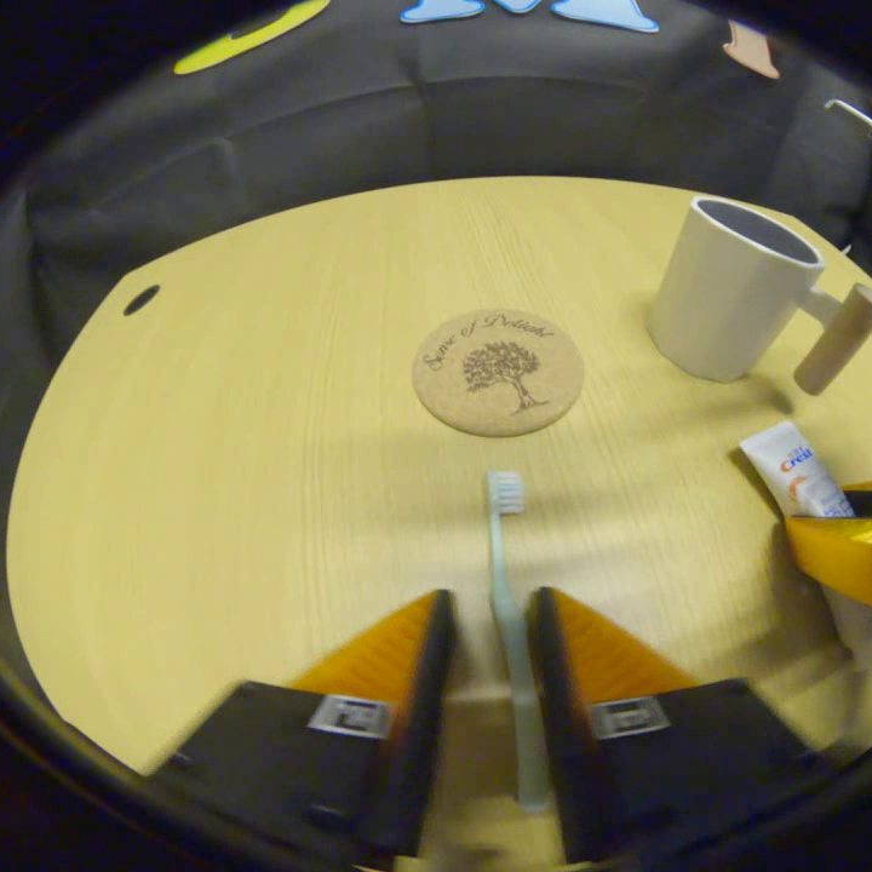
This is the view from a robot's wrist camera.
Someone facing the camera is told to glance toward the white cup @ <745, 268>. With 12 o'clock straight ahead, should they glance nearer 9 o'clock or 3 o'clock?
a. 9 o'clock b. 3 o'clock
a
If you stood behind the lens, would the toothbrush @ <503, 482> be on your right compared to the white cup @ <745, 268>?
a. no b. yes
a
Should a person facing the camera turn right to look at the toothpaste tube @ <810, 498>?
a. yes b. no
b
